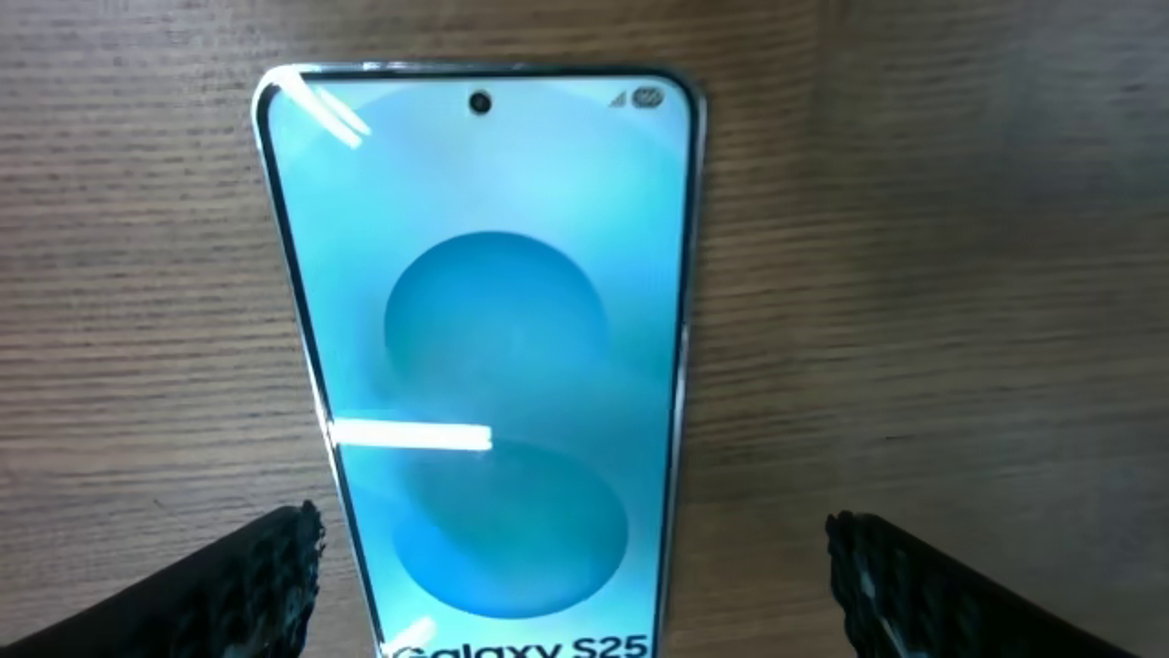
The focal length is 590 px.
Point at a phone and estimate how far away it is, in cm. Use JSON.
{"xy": [484, 185], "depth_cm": 10.4}
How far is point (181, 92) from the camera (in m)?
0.095
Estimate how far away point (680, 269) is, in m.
0.114
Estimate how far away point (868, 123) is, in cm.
10.7
